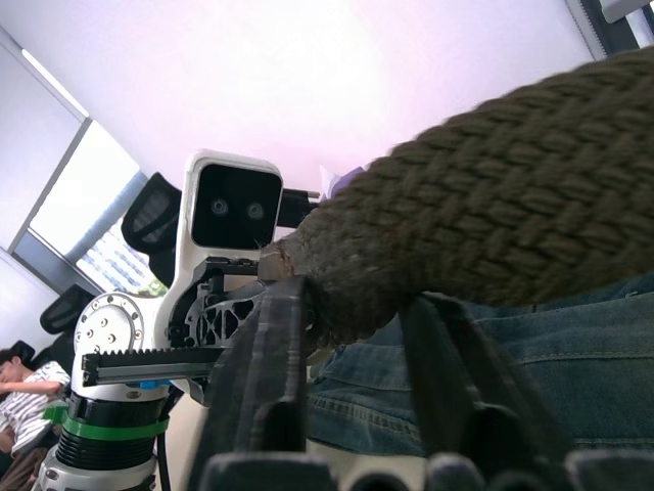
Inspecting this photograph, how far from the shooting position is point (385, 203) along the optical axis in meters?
0.09

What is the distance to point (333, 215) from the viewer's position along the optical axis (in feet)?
0.31

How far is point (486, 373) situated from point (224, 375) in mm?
43

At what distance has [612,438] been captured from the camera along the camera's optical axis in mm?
204

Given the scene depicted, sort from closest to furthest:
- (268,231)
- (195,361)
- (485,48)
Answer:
1. (195,361)
2. (268,231)
3. (485,48)

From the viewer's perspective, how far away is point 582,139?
0.07 meters

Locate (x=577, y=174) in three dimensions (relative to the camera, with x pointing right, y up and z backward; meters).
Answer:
(0.046, 0.012, -0.072)

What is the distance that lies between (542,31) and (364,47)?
1.104ft

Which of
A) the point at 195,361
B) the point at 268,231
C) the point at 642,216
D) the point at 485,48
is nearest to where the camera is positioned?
the point at 642,216

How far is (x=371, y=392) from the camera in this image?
1.173 feet

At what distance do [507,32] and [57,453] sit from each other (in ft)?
2.69

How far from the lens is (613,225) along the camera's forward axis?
0.07 meters

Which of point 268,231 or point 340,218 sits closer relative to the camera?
point 340,218

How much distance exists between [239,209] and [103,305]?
0.375ft

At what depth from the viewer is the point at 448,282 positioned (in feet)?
0.27

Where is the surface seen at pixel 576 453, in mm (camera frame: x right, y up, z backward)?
(35, -30, -55)

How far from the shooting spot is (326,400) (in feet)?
1.25

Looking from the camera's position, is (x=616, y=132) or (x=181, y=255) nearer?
(x=616, y=132)

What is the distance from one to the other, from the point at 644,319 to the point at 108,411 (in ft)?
1.05

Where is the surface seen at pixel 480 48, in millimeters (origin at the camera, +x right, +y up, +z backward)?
(282, 354, -724)

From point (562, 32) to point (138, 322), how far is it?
755mm

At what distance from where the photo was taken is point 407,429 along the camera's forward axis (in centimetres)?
29.8

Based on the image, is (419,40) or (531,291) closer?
(531,291)
